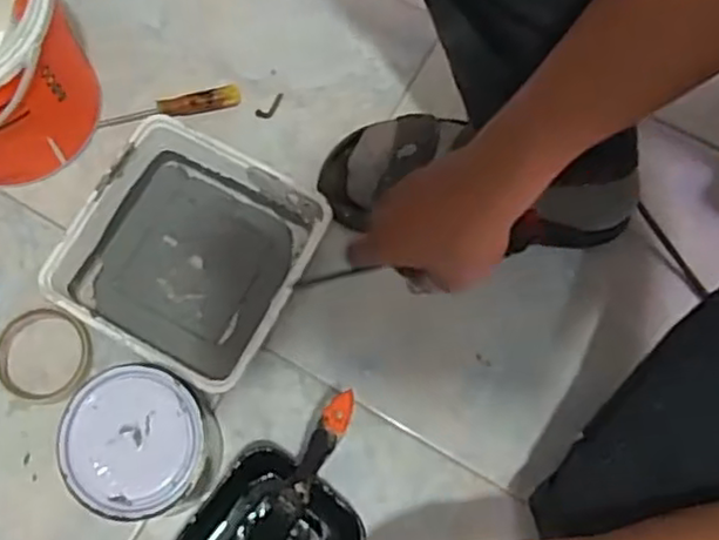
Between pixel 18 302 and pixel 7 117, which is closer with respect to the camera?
pixel 7 117

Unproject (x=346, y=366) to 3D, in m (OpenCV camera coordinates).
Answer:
(-0.014, 0.086, 0.707)

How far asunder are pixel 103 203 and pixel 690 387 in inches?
18.68

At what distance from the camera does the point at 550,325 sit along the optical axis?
0.725 m

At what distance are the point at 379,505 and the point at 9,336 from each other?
0.362 meters

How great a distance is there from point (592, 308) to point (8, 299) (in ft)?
1.751

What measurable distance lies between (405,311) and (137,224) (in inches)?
10.51

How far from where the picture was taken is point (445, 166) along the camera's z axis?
1.619ft

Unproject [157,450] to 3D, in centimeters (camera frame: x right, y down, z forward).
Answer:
(-14.7, 13.0, 55.2)

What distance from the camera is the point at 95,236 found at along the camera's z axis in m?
0.670

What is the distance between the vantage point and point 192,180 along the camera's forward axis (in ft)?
2.424

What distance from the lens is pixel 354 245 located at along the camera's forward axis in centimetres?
58.5

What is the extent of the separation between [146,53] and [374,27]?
9.56 inches

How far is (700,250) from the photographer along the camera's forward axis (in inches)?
30.36

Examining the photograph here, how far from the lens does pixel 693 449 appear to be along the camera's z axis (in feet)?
1.681

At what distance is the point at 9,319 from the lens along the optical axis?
27.09 inches

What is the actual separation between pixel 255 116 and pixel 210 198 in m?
0.098

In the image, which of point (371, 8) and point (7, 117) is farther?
point (371, 8)

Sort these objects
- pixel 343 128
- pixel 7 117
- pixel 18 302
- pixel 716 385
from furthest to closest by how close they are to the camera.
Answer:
pixel 343 128 → pixel 18 302 → pixel 7 117 → pixel 716 385

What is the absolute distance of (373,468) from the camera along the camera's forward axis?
0.688m

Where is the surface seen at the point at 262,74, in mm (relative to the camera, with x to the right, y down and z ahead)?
(-101, -203, 783)

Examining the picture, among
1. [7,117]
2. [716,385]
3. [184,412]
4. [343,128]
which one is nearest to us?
[716,385]

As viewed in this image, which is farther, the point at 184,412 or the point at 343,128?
the point at 343,128
